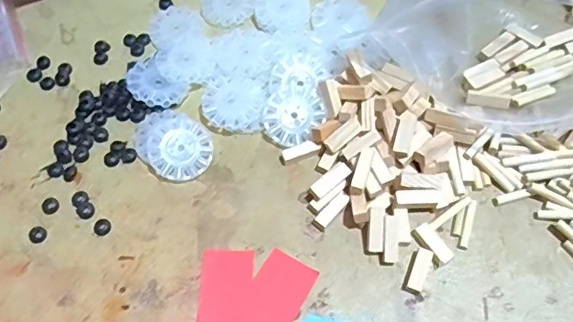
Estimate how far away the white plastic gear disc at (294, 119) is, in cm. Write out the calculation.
Endpoints: (263, 115), (325, 115)
Actual size ≈ 4.0 cm
Apparent size = 325 - 263 = 62 px
Focal length ≈ 510 px
Distance from the camera = focal length · actual size / apparent size = 510 · 4.0 / 62 = 32.9 cm
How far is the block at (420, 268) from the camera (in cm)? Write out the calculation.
Endpoints: (427, 249), (410, 292)
Actual size ≈ 2.6 cm
Apparent size = √((427 - 410)² + (292 - 249)²) = 46 px
Distance from the camera = focal length · actual size / apparent size = 510 · 2.6 / 46 = 28.8 cm
